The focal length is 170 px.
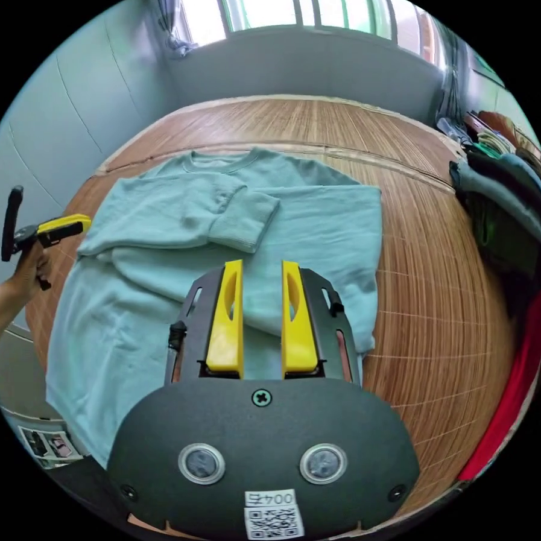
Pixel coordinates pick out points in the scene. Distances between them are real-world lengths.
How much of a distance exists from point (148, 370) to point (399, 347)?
0.31 meters

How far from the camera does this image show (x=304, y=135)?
13.99 inches

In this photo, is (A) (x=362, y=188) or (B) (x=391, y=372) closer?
(B) (x=391, y=372)

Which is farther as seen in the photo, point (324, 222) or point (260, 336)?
point (324, 222)

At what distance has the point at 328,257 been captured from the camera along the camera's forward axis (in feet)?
0.64

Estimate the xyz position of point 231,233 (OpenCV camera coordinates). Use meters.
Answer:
(-0.047, -0.045, 0.198)

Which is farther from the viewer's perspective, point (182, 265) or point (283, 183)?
point (283, 183)

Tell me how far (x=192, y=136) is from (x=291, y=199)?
19.57 inches

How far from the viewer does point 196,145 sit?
15.22 inches

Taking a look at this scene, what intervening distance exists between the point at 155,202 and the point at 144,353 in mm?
258

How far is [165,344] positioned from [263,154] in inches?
14.27

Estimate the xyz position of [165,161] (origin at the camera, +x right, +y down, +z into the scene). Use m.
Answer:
(-0.303, -0.318, 0.370)

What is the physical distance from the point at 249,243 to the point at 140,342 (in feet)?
0.64

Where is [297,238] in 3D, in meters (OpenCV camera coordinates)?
(0.035, -0.042, 0.214)

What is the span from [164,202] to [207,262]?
0.530 feet

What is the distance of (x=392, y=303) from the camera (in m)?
0.18

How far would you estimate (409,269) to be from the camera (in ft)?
0.63

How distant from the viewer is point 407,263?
0.20 metres

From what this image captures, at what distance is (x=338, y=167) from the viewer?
0.28 meters

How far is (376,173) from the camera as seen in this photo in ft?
0.90

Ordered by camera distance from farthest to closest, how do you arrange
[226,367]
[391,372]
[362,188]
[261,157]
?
[261,157]
[362,188]
[391,372]
[226,367]

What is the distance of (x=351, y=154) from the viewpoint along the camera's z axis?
1.003 ft

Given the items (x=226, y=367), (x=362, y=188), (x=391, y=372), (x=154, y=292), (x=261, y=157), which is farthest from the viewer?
(x=261, y=157)
